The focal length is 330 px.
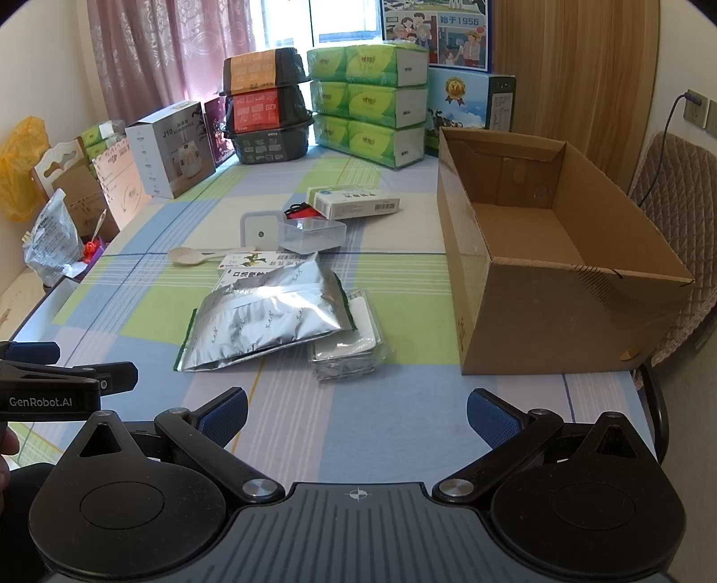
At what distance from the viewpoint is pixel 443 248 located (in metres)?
0.431

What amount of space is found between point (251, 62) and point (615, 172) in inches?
37.97

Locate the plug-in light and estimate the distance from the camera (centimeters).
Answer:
(260, 231), 42.2 centimeters

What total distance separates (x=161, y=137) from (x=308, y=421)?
1.970 feet

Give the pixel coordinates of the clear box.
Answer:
[311, 236]

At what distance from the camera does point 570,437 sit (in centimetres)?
7.4

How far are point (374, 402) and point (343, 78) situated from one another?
1.984 feet

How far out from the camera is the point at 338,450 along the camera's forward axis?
251mm

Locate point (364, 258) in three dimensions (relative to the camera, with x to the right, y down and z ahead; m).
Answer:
(0.008, -0.066, 0.424)

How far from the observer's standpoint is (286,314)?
288 mm

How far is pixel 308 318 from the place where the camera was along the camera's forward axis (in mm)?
283

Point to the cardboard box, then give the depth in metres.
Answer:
(537, 323), 0.235 metres

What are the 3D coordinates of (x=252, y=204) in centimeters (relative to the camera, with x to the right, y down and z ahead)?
(-18.4, -18.7, 55.0)

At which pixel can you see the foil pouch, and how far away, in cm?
(268, 318), 29.1 cm

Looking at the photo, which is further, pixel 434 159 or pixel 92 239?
pixel 92 239

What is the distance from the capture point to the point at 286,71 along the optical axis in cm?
53.7

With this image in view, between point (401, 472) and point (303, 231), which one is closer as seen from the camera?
point (401, 472)

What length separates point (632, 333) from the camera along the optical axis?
23.0cm

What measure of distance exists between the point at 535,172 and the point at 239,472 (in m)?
0.552

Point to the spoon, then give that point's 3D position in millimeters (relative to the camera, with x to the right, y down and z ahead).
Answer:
(201, 255), at (-227, -80, 449)

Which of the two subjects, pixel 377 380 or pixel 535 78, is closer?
pixel 377 380

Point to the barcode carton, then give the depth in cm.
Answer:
(353, 203), 44.3 cm

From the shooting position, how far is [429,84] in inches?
21.58
